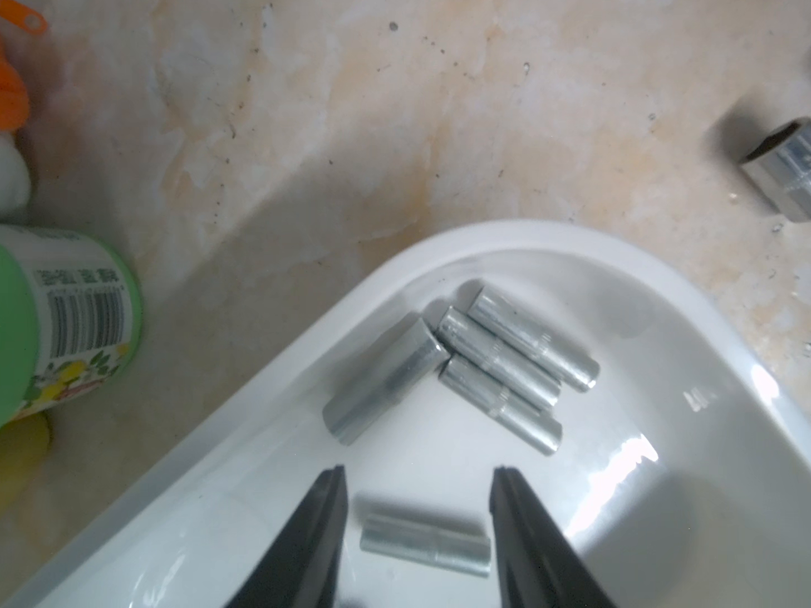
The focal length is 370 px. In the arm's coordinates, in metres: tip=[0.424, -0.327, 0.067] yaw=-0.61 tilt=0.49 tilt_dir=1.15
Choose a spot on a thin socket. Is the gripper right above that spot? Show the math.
Thin socket: pixel (525, 333)
Spot straight below the gripper: (440, 420)
Error right in the image ≈ 0.030 m
Error up in the image ≈ 0.032 m
Image right, in the arm's axes = (cos(yaw), sin(yaw)) = (cos(-0.61), sin(-0.61)) = (0.820, -0.573)
Image up, in the arm's axes = (-sin(yaw), cos(yaw)) = (0.573, 0.820)
Move = error right × image right + error up × image up = 0.030 × (0.820, -0.573) + 0.032 × (0.573, 0.820) = (0.043, 0.009) m
New position = tip + move = (0.424, -0.327) + (0.043, 0.009) = (0.467, -0.318) m
Distance to move = √(0.043² + 0.009²) = 0.044 m
Lined up (within 0.02 m)? 0.044 ≥ 0.02, so no
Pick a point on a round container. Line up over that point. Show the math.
Round container: pixel (24, 300)
Spot straight below the gripper: (440, 420)
Error right in the image ≈ -0.121 m
Error up in the image ≈ 0.045 m
Image right, in the arm's axes = (cos(yaw), sin(yaw)) = (cos(-0.61), sin(-0.61)) = (0.820, -0.573)
Image up, in the arm's axes = (-sin(yaw), cos(yaw)) = (0.573, 0.820)
Move = error right × image right + error up × image up = -0.121 × (0.820, -0.573) + 0.045 × (0.573, 0.820) = (-0.073, 0.106) m
New position = tip + move = (0.424, -0.327) + (-0.073, 0.106) = (0.351, -0.221) m
Distance to move = √((-0.073)² + 0.106²) = 0.129 m
Lined up to begin with (within 0.02 m)? 0.129 ≥ 0.02, so no
